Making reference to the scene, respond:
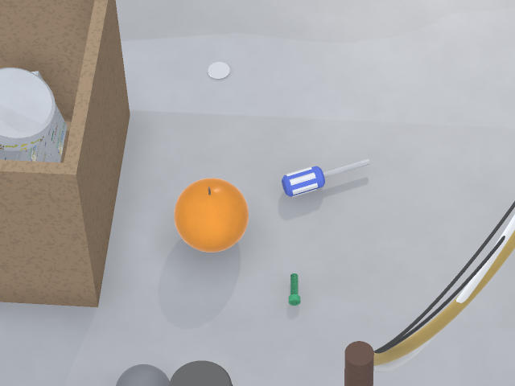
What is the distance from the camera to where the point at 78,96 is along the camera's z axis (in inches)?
76.47

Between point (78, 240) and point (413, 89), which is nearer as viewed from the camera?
point (78, 240)

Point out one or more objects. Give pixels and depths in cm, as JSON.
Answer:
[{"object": "screwdriver", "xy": [313, 178], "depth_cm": 212.2}, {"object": "bolt", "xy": [294, 291], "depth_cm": 204.9}]

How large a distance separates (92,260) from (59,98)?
0.253 m

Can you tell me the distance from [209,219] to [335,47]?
32.6 cm

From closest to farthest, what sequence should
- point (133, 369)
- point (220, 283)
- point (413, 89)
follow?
1. point (133, 369)
2. point (220, 283)
3. point (413, 89)

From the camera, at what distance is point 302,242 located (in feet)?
6.885

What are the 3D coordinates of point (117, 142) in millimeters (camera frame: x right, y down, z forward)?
(-150, -54, 2129)

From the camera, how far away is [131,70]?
2.254 metres

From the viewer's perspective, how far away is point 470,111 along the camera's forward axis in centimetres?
220.2

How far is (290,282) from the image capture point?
205.9 centimetres

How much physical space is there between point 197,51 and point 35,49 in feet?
0.736

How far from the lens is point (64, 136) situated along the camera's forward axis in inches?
85.85

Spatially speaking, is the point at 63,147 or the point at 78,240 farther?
the point at 63,147

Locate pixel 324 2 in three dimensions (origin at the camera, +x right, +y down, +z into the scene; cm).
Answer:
(7.8, -22.0, 230.9)

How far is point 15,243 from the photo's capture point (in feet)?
6.491

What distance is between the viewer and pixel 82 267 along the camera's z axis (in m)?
2.001

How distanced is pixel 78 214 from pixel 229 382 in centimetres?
22.2
